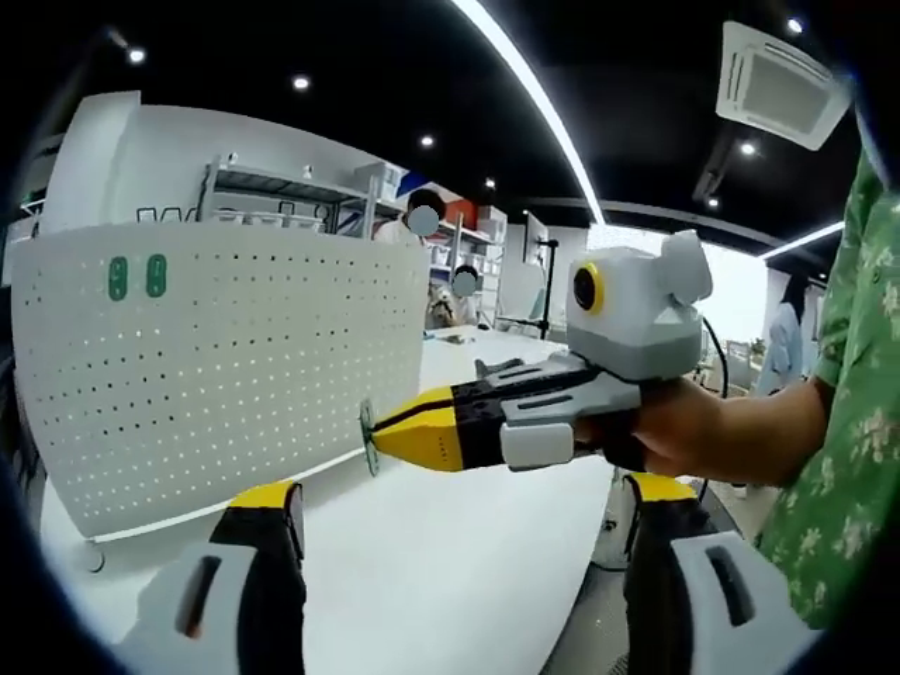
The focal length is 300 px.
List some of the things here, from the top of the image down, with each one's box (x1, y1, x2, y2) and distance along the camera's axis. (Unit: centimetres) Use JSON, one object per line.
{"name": "metal shelving rack", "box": [195, 155, 402, 239], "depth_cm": 234.9}
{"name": "white storage box", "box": [352, 162, 402, 202], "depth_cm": 263.2}
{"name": "white storage box", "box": [477, 207, 508, 242], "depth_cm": 479.1}
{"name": "metal shelving rack", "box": [430, 214, 503, 319], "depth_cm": 496.9}

